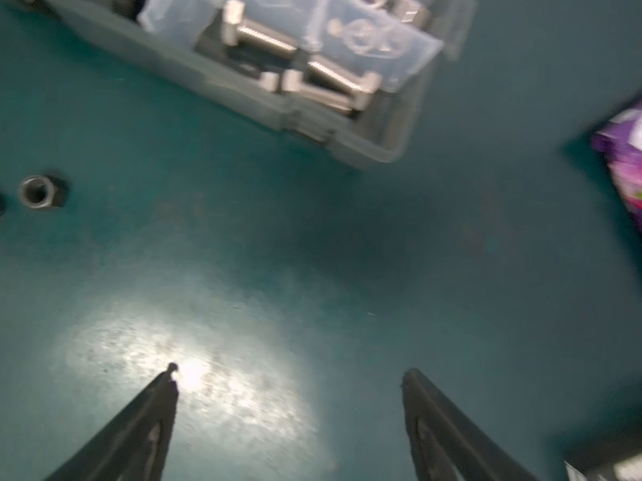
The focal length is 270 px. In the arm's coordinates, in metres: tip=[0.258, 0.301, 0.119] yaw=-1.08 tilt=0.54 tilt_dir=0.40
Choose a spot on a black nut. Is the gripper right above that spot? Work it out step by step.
Black nut: at (42, 189)
Spot straight below the gripper: (278, 316)
Error right in the picture ≈ -0.163 m
Error up in the picture ≈ 0.086 m
Picture right, in the arm's axes = (cos(yaw), sin(yaw)) = (cos(-1.08), sin(-1.08)) = (0.471, -0.882)
Picture up, in the arm's axes = (-sin(yaw), cos(yaw)) = (0.882, 0.471)
Move = error right × picture right + error up × picture up = -0.163 × (0.471, -0.882) + 0.086 × (0.882, 0.471) = (-0.001, 0.184) m
New position = tip + move = (0.258, 0.301) + (-0.001, 0.184) = (0.257, 0.485) m
Length of the move = √((-0.001)² + 0.184²) = 0.184 m
Lined up (within 0.02 m)? 0.184 ≥ 0.02, so no
